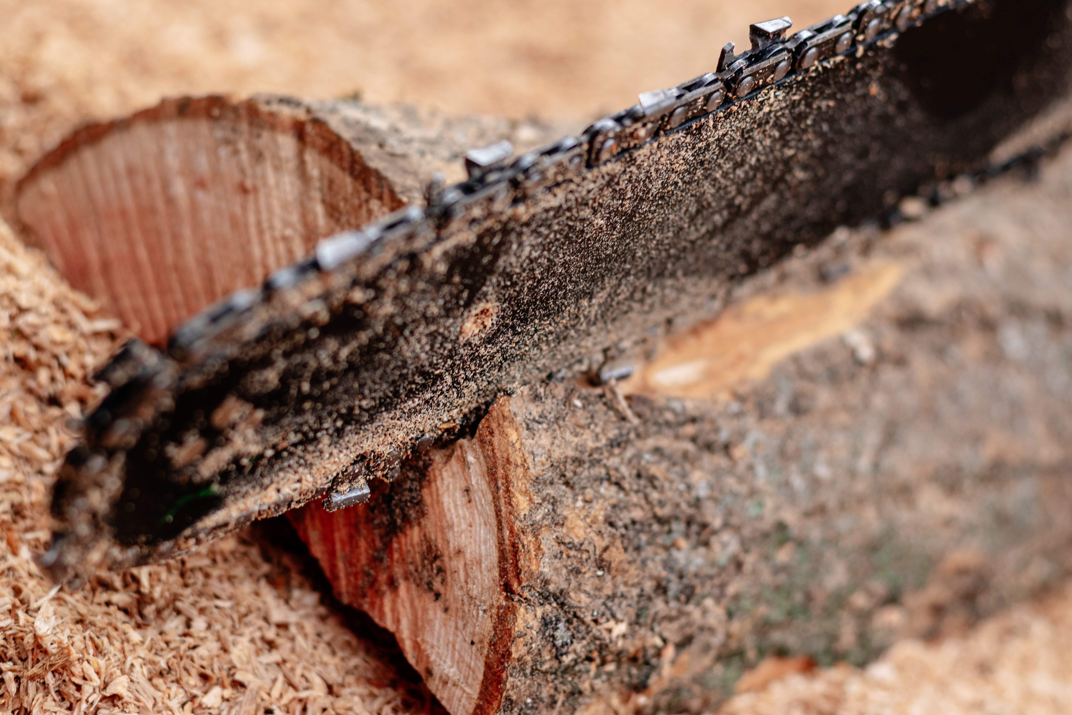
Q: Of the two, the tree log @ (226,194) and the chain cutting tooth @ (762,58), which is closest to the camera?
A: The chain cutting tooth is closest.
